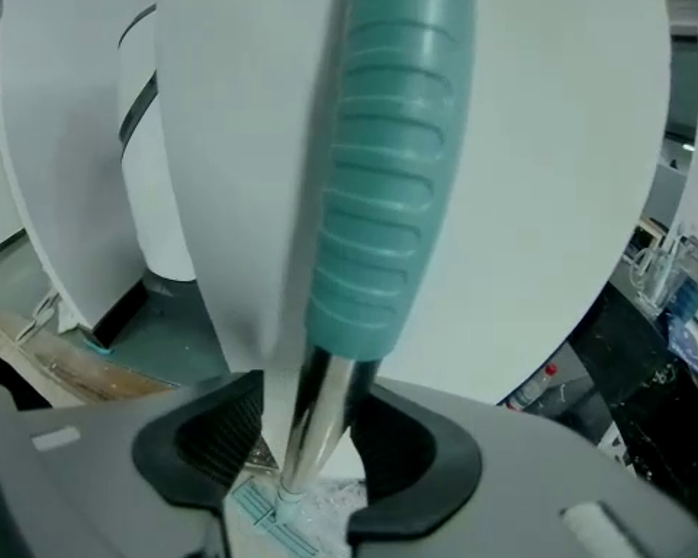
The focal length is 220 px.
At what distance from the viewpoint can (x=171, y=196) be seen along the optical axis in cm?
42.0

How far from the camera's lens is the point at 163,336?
2.082 feet

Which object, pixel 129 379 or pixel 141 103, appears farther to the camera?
pixel 129 379

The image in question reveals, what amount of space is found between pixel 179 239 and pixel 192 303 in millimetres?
234

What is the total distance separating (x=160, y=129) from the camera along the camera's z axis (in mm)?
326

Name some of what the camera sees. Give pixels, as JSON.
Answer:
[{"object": "metal shaft", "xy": [311, 413]}]

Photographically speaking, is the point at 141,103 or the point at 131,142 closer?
the point at 141,103

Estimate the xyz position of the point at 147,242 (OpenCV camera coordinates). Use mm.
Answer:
(-614, -107, 496)

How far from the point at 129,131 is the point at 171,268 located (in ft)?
1.385

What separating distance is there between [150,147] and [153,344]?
68.0cm

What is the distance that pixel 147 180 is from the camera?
1.287ft

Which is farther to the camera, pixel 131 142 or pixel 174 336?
pixel 174 336

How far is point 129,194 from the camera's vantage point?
1.367 ft

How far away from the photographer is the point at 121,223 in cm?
60.9

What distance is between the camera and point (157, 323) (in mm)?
664

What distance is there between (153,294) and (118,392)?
41.0cm

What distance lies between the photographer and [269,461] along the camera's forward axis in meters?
0.451

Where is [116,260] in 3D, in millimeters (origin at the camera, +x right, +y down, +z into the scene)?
(-961, -67, 607)
